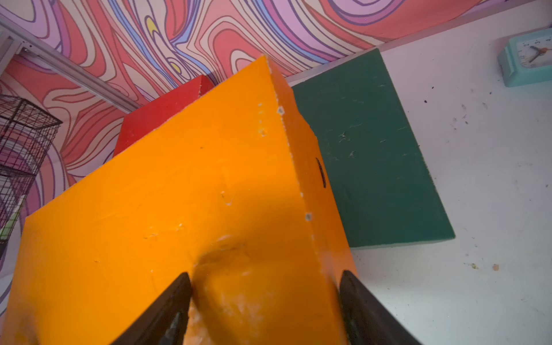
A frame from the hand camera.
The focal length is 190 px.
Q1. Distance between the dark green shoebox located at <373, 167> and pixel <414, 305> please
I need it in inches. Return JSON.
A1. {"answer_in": 7.7}

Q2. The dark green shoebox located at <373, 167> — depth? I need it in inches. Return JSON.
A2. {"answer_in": 9.5}

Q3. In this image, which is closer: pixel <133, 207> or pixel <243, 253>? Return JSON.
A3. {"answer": "pixel <243, 253>"}

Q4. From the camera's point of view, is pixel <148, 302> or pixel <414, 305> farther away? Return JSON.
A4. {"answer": "pixel <414, 305>"}

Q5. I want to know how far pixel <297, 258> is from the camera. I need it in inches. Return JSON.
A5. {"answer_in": 3.1}

